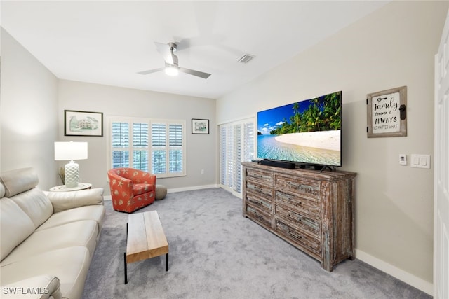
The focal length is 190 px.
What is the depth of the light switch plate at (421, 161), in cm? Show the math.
Opposite edges: (410, 161), (430, 161)
Physical span ≈ 17.5 cm
Span in the image = 430 - 410 = 20 px
Depth = focal length · physical span / span in the image = 190 · 17.5 / 20 = 166.2 cm
